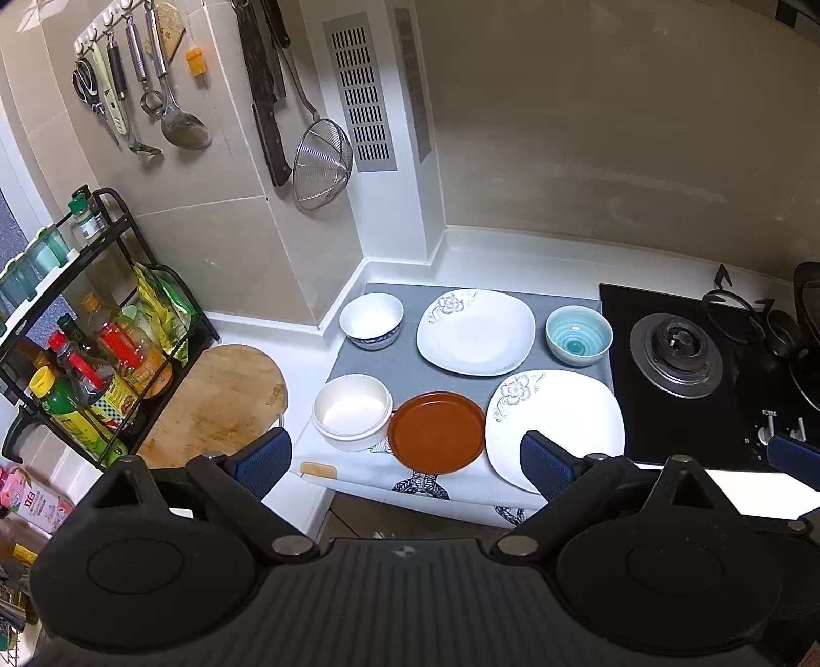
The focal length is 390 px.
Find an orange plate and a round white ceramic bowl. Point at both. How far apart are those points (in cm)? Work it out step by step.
Orange plate: pixel (436, 431), depth ~ 58.4 cm
Round white ceramic bowl: pixel (354, 406), depth ~ 62.7 cm
Offset across the image ~ 13.5 cm
Depth offset = 62.7 - 58.4 = 4.3 cm
Total distance = sqrt(offset across the image**2 + depth offset**2) = sqrt(13.5**2 + 4.3**2) = 14.2 cm
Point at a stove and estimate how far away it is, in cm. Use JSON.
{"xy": [704, 394], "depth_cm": 54.3}
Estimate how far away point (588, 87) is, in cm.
55.2
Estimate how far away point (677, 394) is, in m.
0.556
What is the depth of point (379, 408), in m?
0.610
